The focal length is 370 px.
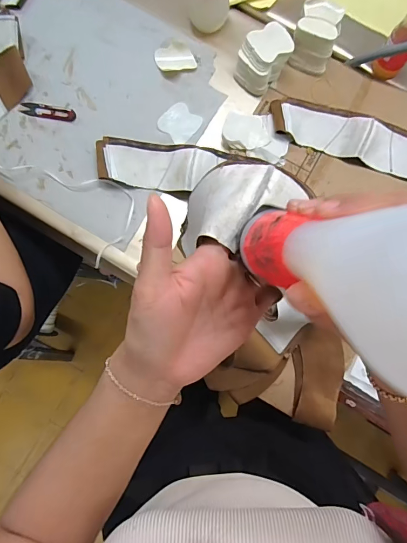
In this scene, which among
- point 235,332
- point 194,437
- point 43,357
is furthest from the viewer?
point 43,357

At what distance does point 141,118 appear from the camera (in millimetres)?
656

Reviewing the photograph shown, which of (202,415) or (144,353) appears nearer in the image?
(144,353)

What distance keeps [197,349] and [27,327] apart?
402 millimetres

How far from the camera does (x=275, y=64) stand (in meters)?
0.63

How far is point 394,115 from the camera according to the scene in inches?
25.35

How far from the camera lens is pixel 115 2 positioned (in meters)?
0.67

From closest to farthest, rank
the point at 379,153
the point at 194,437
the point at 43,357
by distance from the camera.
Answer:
the point at 194,437 → the point at 379,153 → the point at 43,357

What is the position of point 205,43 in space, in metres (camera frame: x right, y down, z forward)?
(0.004, -0.415, 0.667)

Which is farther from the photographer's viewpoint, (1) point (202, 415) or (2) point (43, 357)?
(2) point (43, 357)

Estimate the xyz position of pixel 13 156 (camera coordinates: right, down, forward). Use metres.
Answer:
(-0.329, -0.199, 0.634)

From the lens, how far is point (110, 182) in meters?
0.63

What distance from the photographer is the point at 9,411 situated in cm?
129.2

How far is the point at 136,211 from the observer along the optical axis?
62.1cm

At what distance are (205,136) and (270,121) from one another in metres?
0.12

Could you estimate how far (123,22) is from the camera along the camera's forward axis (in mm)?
664

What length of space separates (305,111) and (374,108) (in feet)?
0.42

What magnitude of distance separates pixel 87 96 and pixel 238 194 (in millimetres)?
537

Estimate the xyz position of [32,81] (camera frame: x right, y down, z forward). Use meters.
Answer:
(-0.305, -0.338, 0.653)

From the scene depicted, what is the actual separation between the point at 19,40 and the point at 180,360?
0.70 meters

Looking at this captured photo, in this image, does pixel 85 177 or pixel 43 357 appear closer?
pixel 85 177

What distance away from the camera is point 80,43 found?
66.4 cm

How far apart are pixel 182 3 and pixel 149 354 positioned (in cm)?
68.2
